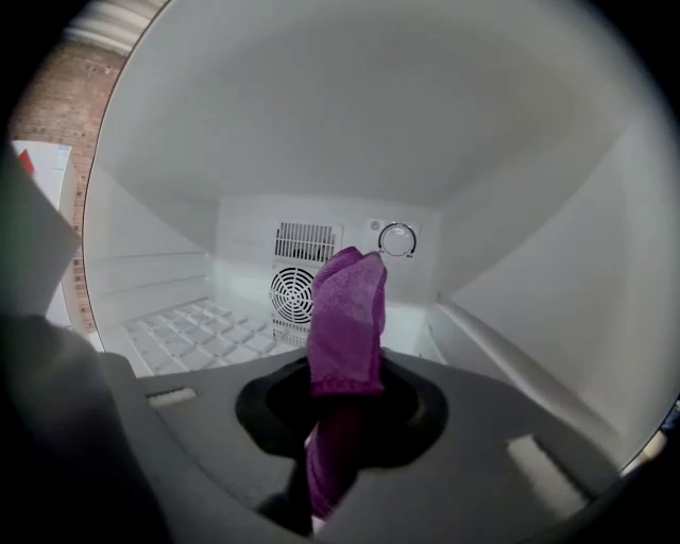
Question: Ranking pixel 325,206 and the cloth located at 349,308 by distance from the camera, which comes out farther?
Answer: pixel 325,206

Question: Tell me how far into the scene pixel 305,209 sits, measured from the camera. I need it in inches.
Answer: approximately 8 inches

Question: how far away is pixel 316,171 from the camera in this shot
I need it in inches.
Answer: approximately 5 inches

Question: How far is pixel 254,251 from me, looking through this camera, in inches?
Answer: approximately 8 inches

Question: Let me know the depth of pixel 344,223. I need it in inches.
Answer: approximately 7 inches

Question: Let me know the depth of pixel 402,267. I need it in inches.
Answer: approximately 7 inches

